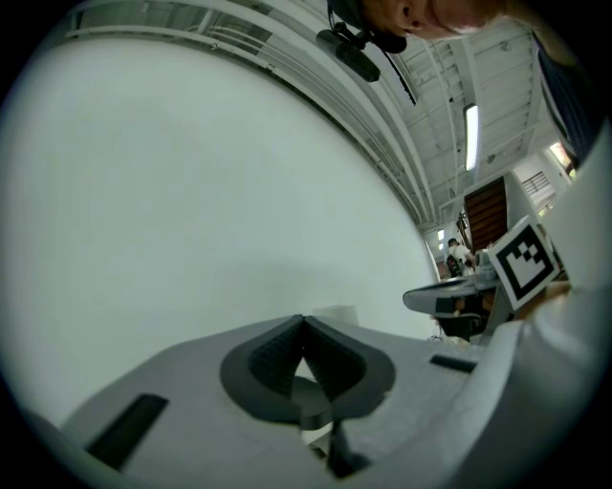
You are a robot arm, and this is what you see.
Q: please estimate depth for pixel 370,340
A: 6.5 centimeters.
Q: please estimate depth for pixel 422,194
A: 198.7 centimeters.
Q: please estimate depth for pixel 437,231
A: 302.6 centimeters.
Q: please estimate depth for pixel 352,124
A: 105.7 centimeters.
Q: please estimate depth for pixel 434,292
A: 12.6 centimeters.
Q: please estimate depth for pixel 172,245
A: 13.8 centimeters.
